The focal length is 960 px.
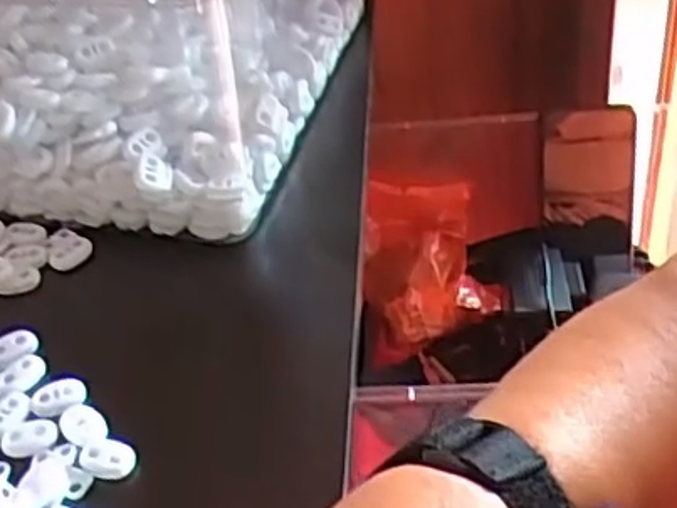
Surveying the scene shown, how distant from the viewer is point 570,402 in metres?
0.278

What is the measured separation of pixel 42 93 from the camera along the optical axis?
1.553ft

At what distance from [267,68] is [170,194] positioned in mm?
105

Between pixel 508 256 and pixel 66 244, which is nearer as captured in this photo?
pixel 66 244

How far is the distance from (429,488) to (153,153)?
0.900ft

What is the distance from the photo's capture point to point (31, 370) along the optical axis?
16.31 inches

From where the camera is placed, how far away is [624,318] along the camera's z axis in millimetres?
312

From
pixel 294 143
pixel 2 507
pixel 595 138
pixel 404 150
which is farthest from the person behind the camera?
pixel 595 138

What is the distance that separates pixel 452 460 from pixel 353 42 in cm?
41.0

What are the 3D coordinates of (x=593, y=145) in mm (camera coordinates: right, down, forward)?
(324, -138, 1219)

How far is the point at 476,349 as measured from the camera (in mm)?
797

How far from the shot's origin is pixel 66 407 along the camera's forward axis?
15.60 inches

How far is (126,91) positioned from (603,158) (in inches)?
35.17

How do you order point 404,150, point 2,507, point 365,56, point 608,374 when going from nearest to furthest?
point 608,374, point 2,507, point 365,56, point 404,150

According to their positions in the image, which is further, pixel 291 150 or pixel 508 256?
pixel 508 256

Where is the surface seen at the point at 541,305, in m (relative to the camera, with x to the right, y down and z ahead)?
(0.152, 0.038, 0.716)

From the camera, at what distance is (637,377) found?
28.8 cm

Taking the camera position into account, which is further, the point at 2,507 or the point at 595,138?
the point at 595,138

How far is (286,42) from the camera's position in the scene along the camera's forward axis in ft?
1.774

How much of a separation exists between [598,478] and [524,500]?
0.029m

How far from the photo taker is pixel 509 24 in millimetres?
1024

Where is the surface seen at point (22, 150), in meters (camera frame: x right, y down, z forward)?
(-0.153, -0.050, 0.465)

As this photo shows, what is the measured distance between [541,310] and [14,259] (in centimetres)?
39.1
